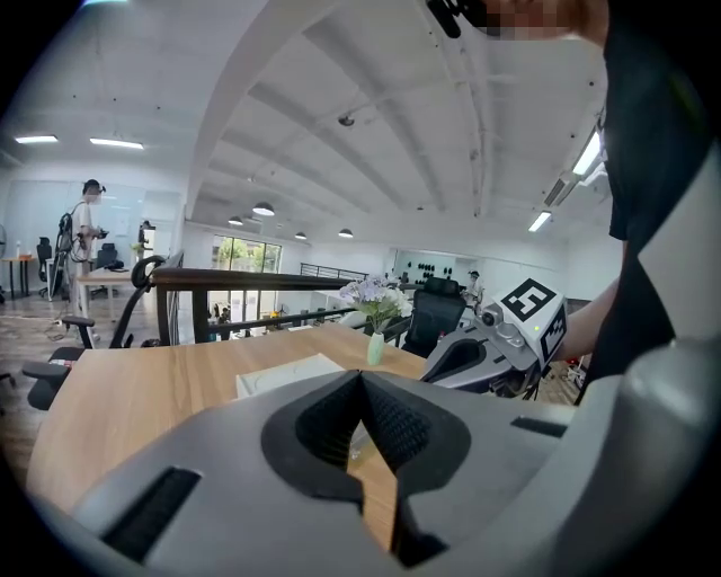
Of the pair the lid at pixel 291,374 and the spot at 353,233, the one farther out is the spot at 353,233.
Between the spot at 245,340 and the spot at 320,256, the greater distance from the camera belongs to the spot at 320,256.
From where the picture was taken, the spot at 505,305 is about 0.17 meters away.
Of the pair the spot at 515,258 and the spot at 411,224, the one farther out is the spot at 411,224.
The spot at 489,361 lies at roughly 0.16 meters from the camera.
